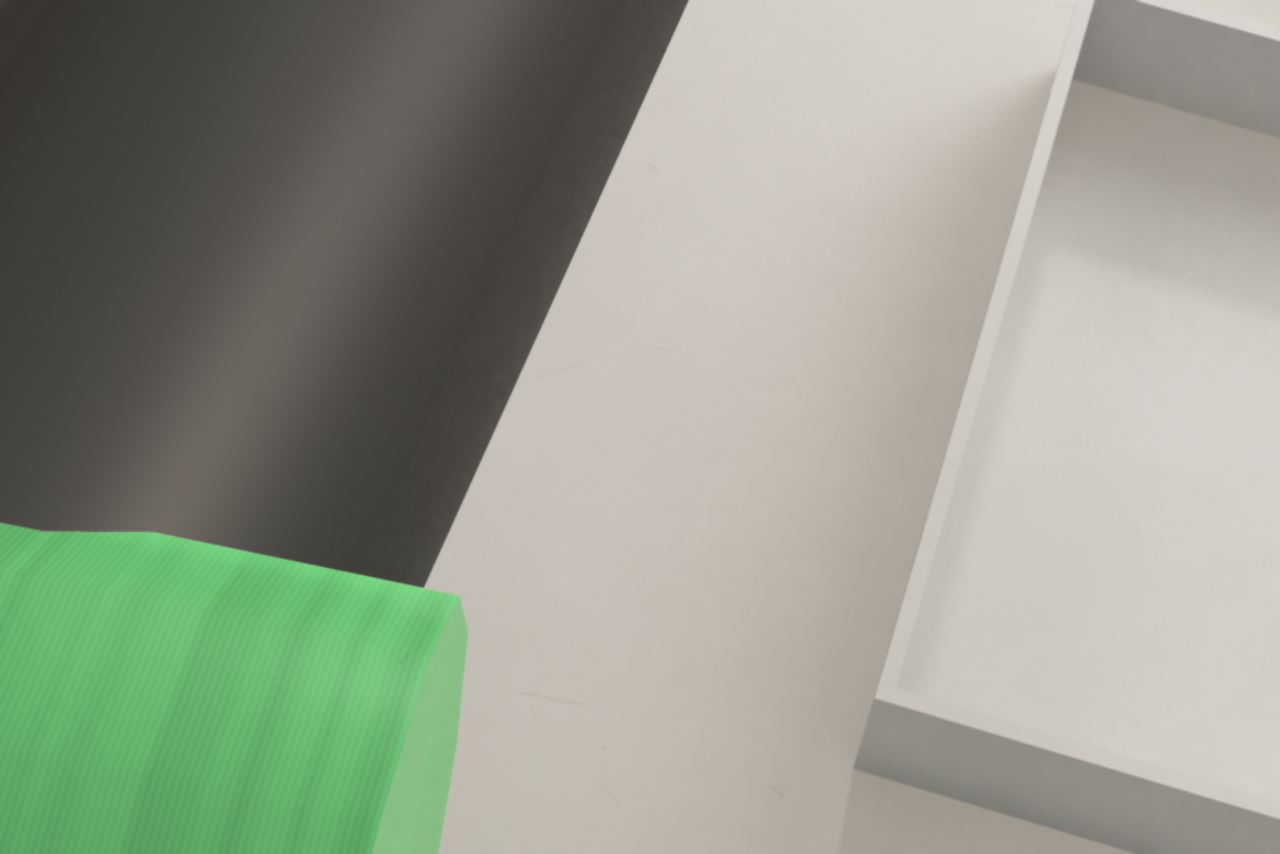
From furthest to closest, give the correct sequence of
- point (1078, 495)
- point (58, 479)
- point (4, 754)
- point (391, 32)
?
point (1078, 495)
point (391, 32)
point (58, 479)
point (4, 754)

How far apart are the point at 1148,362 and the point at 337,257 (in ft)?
1.96

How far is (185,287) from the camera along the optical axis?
0.34m

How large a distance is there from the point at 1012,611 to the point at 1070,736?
0.04 meters

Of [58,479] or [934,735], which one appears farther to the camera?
[934,735]

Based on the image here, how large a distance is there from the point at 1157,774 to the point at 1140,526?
0.09 meters

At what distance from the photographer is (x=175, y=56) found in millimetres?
365

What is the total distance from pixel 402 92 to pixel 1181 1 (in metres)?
0.58

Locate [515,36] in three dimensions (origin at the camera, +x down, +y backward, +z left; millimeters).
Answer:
(-41, -386, 13)

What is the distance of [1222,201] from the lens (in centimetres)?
95.3

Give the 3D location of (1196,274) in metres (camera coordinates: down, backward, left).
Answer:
(-0.039, -0.943, -0.144)

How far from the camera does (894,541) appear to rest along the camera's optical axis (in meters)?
0.91

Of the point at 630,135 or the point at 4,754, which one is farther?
the point at 630,135

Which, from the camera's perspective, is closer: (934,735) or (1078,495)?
(934,735)

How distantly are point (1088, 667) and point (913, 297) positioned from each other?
11.0 cm

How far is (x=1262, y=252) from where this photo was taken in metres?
0.95

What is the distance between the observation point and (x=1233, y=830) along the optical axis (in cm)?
84.6

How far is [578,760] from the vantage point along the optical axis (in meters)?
0.88

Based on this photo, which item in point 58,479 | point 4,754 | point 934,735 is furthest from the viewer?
point 934,735

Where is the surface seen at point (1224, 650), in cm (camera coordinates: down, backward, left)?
(5.5, -89.8, -14.4)

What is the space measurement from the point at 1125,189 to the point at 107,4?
23.94 inches

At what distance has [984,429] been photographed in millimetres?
920

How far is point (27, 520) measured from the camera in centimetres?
32.5
